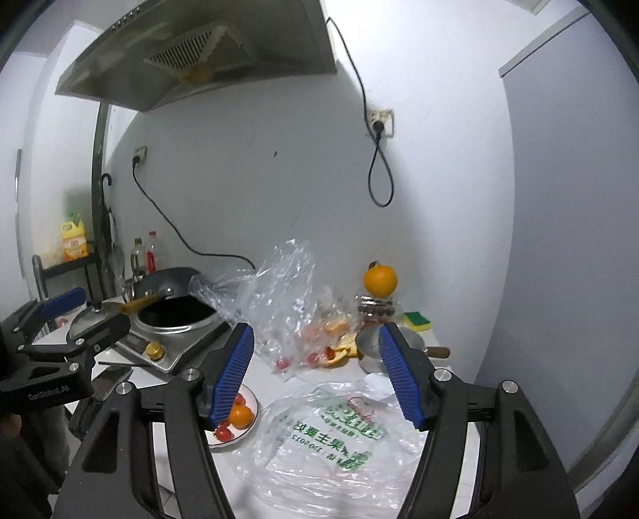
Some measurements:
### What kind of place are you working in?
A kitchen with a cooking counter

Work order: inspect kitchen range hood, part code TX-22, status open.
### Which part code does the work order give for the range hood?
The work order gives the part code TX-22.

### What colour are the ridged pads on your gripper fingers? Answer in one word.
Blue

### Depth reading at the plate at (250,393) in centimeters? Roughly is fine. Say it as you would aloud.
forty-one centimetres

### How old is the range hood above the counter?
Can't tell from the photo

